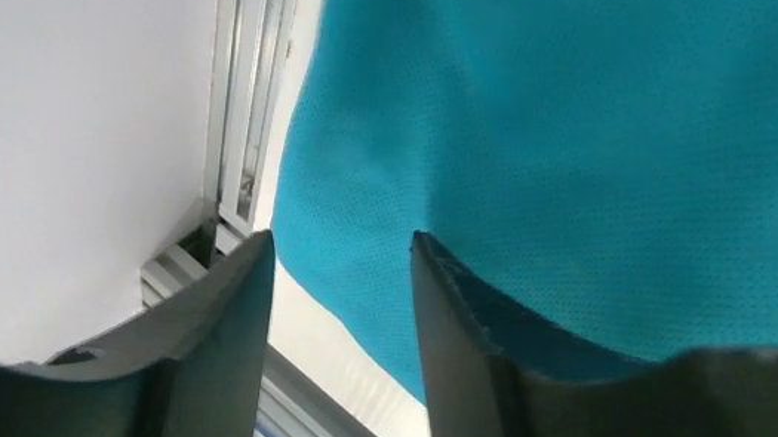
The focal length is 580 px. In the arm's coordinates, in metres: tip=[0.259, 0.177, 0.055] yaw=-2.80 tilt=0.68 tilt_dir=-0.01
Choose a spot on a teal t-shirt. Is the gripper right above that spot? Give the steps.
Teal t-shirt: at (566, 80)
Where the gripper would land: (382, 203)
Offset right in the picture ≈ 0.037 m
Offset up in the picture ≈ 0.045 m
Picture right, in the arm's axes = (cos(yaw), sin(yaw)) = (cos(-2.80), sin(-2.80)) = (-0.942, -0.335)
Picture up, in the arm's axes = (-sin(yaw), cos(yaw)) = (0.335, -0.942)
Move = offset right × picture right + offset up × picture up = 0.037 × (-0.942, -0.335) + 0.045 × (0.335, -0.942) = (-0.020, -0.055) m
Goal = tip + move = (0.259, 0.177) + (-0.020, -0.055) = (0.239, 0.122) m
Distance to move = √((-0.020)² + (-0.055)²) = 0.059 m
Lined up (within 0.02 m)? 0.059 ≥ 0.02, so no
